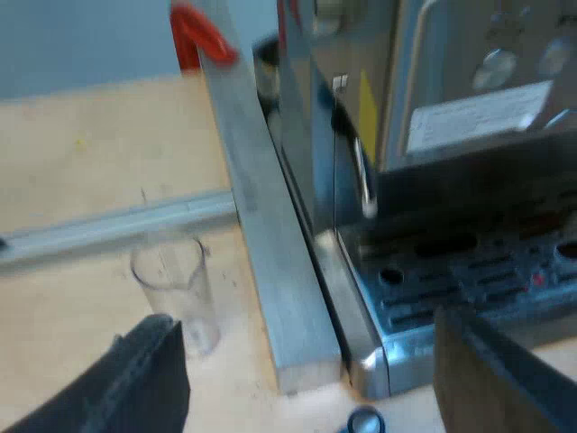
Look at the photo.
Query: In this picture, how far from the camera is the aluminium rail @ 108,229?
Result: 52.5 cm
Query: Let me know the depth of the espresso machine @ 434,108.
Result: 25.4 cm
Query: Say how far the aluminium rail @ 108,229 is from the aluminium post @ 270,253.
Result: 16.9 cm
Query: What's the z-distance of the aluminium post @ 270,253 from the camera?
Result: 46.6 cm
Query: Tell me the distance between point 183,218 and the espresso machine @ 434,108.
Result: 32.9 cm
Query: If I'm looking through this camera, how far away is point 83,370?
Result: 45.9 cm
